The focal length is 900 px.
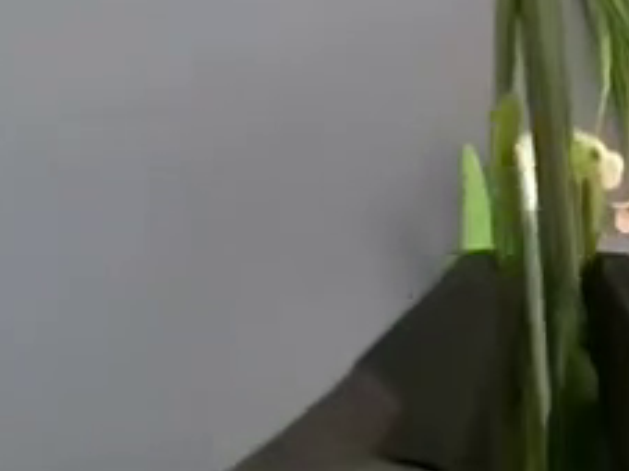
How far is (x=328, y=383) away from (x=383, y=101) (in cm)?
11.9

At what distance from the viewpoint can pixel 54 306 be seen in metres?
0.296

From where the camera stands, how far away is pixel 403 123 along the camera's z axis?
1.251 feet

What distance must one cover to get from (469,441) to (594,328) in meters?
0.041

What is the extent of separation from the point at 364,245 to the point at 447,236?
0.043 meters

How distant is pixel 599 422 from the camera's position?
96 mm

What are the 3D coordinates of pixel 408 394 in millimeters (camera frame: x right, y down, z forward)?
(8, 12, 71)

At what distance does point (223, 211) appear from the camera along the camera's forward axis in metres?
0.331

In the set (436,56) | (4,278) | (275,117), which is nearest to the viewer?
(4,278)

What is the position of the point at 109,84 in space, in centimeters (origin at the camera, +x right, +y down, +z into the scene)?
(-6.8, -5.2, 31.7)

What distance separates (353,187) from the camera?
36.3 centimetres

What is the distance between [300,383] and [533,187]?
9.61 inches

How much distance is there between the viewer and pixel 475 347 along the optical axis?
7.8 centimetres

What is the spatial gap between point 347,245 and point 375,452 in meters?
0.294

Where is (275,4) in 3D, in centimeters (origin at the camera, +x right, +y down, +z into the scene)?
(-1.5, -9.2, 35.8)

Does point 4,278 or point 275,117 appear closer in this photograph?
point 4,278

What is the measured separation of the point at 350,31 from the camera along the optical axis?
1.235 feet

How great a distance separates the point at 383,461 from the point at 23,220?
253 millimetres

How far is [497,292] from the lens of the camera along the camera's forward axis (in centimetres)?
9.2

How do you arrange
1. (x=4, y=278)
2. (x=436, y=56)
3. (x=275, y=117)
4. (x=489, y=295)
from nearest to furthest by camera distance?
(x=489, y=295) < (x=4, y=278) < (x=275, y=117) < (x=436, y=56)

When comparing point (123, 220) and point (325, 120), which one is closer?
point (123, 220)

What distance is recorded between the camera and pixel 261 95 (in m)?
0.348
